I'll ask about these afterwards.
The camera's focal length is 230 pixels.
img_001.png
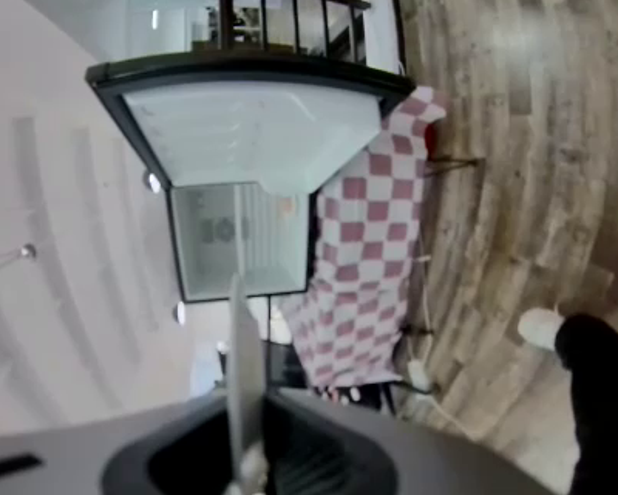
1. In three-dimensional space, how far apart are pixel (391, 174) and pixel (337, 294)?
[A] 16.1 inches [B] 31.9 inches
[A] 16.1 inches
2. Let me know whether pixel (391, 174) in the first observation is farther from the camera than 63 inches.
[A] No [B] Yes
[A] No
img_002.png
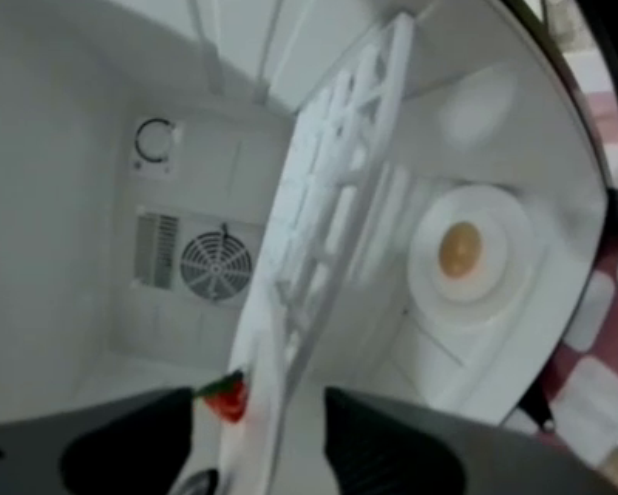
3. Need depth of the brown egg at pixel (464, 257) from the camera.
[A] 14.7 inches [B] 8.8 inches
[B] 8.8 inches
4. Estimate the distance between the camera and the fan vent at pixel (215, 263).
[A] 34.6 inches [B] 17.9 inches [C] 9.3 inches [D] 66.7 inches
[C] 9.3 inches
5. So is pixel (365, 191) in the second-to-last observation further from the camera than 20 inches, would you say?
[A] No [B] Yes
[B] Yes
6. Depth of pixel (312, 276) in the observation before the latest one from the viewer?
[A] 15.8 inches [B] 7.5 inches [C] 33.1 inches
[C] 33.1 inches
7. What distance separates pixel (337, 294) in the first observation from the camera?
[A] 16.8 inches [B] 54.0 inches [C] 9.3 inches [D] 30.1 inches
[D] 30.1 inches
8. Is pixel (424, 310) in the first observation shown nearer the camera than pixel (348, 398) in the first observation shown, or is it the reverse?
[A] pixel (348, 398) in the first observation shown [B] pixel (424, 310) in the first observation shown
[A] pixel (348, 398) in the first observation shown
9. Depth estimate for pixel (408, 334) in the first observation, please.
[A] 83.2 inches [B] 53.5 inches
[B] 53.5 inches
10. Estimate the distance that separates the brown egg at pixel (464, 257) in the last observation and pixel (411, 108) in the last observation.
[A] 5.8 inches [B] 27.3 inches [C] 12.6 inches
[A] 5.8 inches
